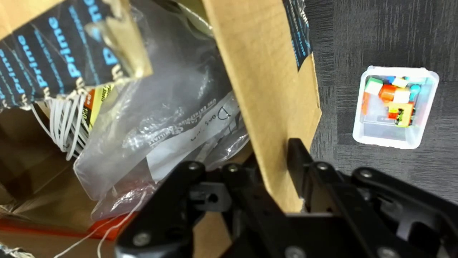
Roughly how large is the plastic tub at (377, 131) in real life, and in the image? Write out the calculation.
Physical size ≈ 34.6 cm
Edge pixels: (389, 146), (401, 67)
Apparent size = √((401 − 389)² + (146 − 67)²) = 80 px
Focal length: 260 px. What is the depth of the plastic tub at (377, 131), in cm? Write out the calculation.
Depth = focal length × physical size ÷ apparent size = 260 × 34.6 ÷ 80 = 112.5 cm
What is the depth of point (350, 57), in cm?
117.6
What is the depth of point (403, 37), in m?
1.059
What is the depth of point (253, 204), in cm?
9.5
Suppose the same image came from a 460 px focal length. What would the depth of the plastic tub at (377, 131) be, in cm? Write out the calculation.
Depth = focal length × physical size ÷ apparent size = 460 × 34.6 ÷ 80 = 198.9 cm
